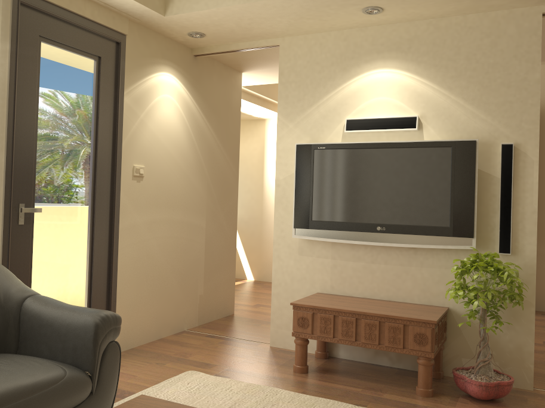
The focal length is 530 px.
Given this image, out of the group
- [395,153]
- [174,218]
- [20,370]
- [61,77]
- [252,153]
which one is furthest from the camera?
[252,153]

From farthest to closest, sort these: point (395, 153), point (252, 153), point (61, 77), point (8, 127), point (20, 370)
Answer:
point (252, 153) → point (395, 153) → point (61, 77) → point (8, 127) → point (20, 370)

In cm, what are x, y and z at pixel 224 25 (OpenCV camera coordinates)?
(-39, -142, 419)

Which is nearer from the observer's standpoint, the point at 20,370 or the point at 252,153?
the point at 20,370

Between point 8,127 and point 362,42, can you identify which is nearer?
point 8,127

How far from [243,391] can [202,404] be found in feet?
1.09

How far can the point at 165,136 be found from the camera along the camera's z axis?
4.54m

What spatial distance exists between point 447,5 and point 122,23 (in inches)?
93.6

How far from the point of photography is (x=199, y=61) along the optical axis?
4.97m

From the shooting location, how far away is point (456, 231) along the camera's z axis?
3.70 m

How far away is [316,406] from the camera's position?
10.4 ft

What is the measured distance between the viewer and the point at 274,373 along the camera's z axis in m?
3.76

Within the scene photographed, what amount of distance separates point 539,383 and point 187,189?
319 cm

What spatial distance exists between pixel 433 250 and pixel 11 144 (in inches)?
115

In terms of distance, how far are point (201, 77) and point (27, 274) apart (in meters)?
2.49

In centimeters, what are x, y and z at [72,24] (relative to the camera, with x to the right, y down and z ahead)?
(-138, -124, 361)

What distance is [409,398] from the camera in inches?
133

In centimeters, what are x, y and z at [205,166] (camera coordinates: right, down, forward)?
(-65, -36, 511)

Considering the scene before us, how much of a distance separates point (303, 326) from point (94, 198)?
70.1 inches

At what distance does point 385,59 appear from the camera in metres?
4.05

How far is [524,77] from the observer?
362cm

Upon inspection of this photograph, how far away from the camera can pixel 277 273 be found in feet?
14.5

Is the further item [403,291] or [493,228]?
[403,291]
